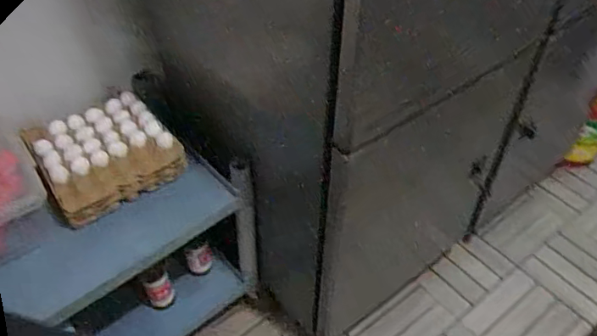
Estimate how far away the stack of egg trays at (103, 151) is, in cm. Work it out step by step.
Endpoints: (49, 201), (180, 142)
Actual size ~ 36.8 cm
Size in the image = sqrt((180 - 49)**2 + (201 - 142)**2) = 144 px
Focal length ~ 540 px
Distance from the camera = focal length * actual size / size in the image = 540 * 36.8 / 144 = 138.0 cm
